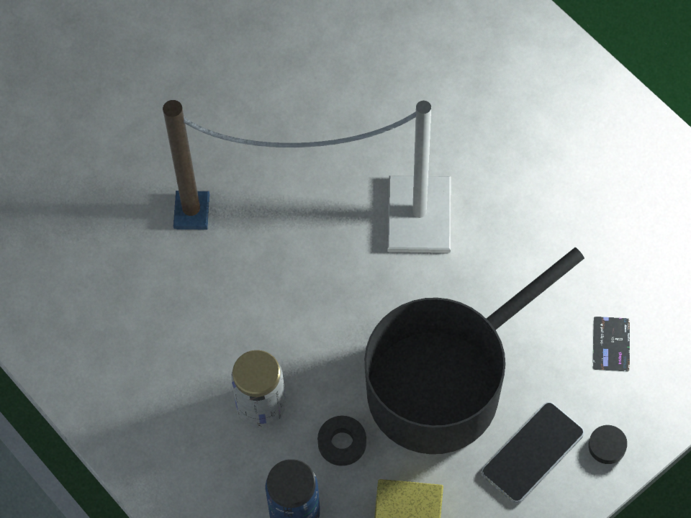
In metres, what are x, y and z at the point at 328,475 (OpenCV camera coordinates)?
(-0.024, 0.313, 2.822)

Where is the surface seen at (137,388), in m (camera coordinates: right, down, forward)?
(-0.306, 0.190, 2.887)

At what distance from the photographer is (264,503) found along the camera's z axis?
2.805 meters

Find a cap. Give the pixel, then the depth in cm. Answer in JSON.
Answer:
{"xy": [607, 444], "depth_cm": 282.0}

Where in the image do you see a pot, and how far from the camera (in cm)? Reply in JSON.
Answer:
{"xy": [443, 367], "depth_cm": 288.9}

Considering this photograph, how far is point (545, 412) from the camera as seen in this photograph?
112.24 inches

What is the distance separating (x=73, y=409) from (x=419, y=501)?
0.528m

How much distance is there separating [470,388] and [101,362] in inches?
21.57

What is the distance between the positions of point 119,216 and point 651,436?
87.2cm

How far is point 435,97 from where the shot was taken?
3.097m

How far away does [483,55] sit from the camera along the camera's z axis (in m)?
3.129

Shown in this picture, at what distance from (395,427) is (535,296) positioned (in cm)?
27.5

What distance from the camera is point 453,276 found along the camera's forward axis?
2.959m

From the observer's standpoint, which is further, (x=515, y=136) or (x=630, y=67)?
(x=630, y=67)

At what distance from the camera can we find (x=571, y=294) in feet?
9.653

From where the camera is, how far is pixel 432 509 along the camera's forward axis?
9.063 ft

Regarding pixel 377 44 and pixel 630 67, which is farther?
pixel 630 67

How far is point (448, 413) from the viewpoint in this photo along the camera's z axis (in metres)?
2.857
